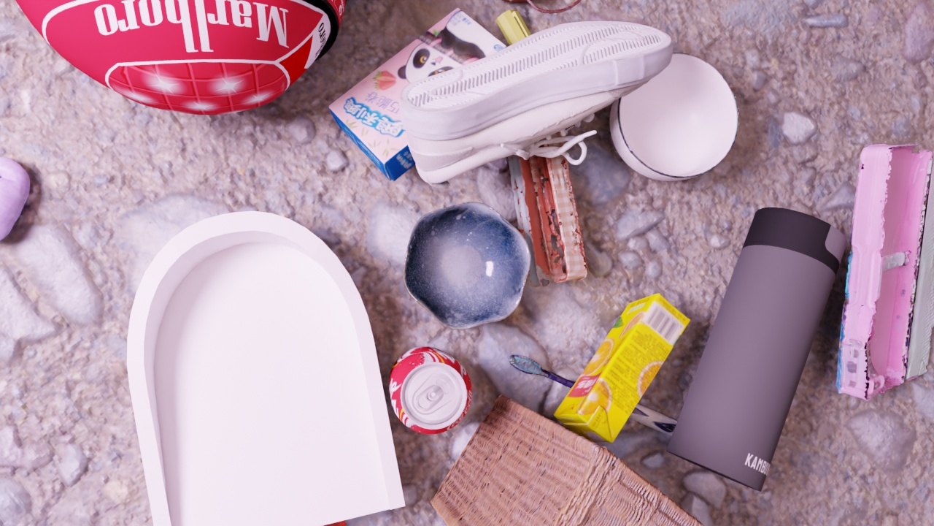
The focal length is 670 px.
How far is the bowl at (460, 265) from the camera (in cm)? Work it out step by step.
Opposite edges: (405, 263), (531, 263)
Actual size across the line of sight: about 11.1 cm
Size in the image = 531 - 405 = 126 px
Depth = focal length * actual size / size in the image = 670 * 11.1 / 126 = 59.0 cm
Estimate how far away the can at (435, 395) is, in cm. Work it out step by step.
Opposite edges: (429, 346), (429, 434)
Actual size across the line of sight: about 7.3 cm
Size in the image = 434 - 346 = 88 px
Depth = focal length * actual size / size in the image = 670 * 7.3 / 88 = 55.6 cm
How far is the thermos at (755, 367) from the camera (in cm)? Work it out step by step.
Opposite edges: (803, 213), (714, 471)
Actual size across the line of sight: about 24.6 cm
Size in the image = sqrt((803 - 714)^2 + (471 - 213)^2) = 273 px
Depth = focal length * actual size / size in the image = 670 * 24.6 / 273 = 60.4 cm
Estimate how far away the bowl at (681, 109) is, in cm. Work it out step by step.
Opposite edges: (627, 165), (727, 83)
Actual size across the line of sight: about 12.0 cm
Size in the image = sqrt((727 - 627)^2 + (165 - 83)^2) = 129 px
Depth = focal length * actual size / size in the image = 670 * 12.0 / 129 = 62.3 cm
